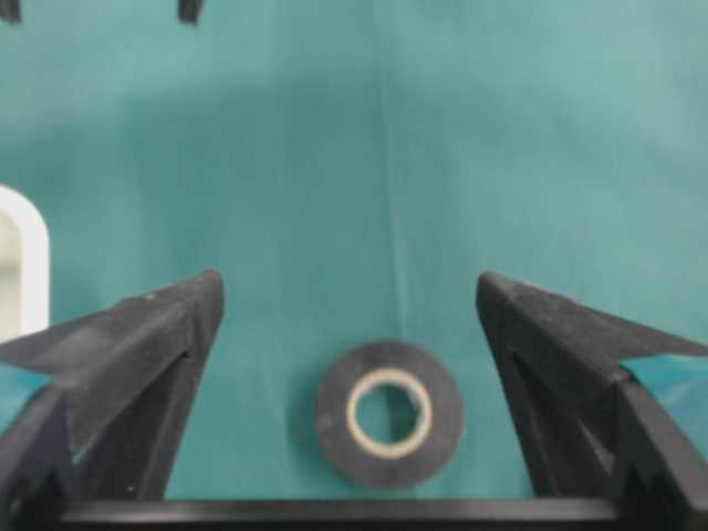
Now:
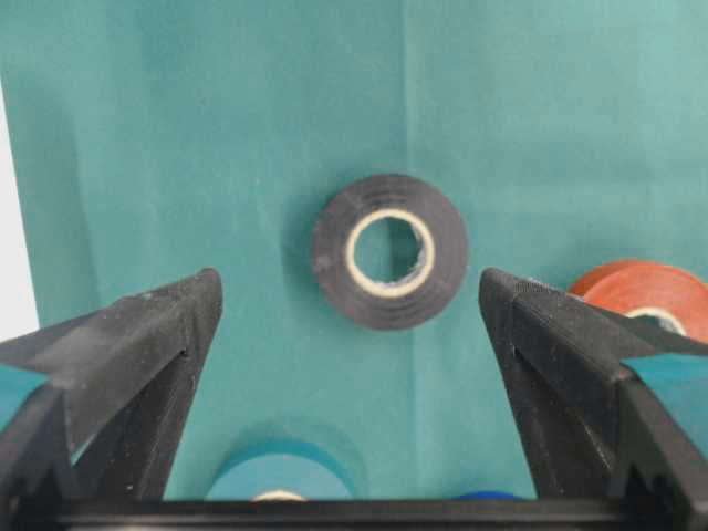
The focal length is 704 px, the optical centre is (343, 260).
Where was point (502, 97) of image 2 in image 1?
hidden
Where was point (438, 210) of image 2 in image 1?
[432, 371]
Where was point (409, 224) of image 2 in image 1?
[406, 386]
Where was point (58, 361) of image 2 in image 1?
on the gripper
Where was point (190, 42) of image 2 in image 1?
[210, 238]
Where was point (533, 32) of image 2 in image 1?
[502, 225]
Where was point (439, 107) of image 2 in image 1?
[427, 287]
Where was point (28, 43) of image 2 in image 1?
[71, 240]
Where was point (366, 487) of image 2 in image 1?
out of view
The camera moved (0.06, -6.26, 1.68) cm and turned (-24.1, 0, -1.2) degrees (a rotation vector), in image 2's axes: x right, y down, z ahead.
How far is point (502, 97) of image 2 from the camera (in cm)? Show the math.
Match in image 1: hidden, so can't triangulate
Depth ≈ 31.0 cm
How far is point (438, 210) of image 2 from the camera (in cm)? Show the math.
Match in image 1: (432, 371)
Lens distortion: small
Without the rotation = (432, 371) rotated by (24.1, 0, 1.2) degrees = (435, 71)
Shift in y = 71 - 210 = -139 px
Pixels from centre = 71 - 260 = -189 px
Depth = (focal length * move down - pixels from centre * move ahead) / shift = (704 * (-6.26) - (-189) * 1.68) / (-139) = (-4407.04 - (-317.52)) / (-139) = -4089.52 / (-139) = 29.4 cm
